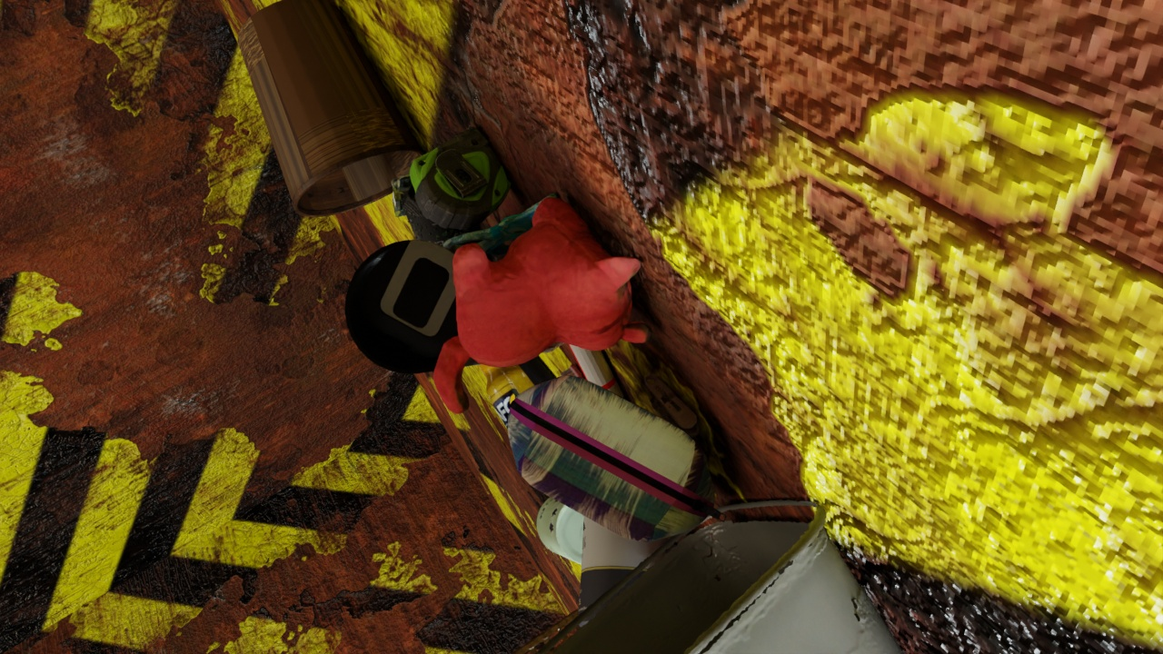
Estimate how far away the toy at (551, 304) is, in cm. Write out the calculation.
Opposite edges: (444, 344), (640, 268)
Physical size across the view ≈ 11.7 cm
Size in pixels = √((640 − 444)² + (344 − 268)²) = 210 px
Focal length ≈ 830 px
Depth = focal length × physical size / size in pixels = 830 × 11.7 / 210 = 46.2 cm
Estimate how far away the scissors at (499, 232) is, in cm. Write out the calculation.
Opposite edges: (442, 244), (538, 205)
Physical size across the view ≈ 7.0 cm
Size in pixels = √((538 − 442)² + (244 − 205)²) = 104 px
Depth = focal length × physical size / size in pixels = 830 × 7.0 / 104 = 55.9 cm
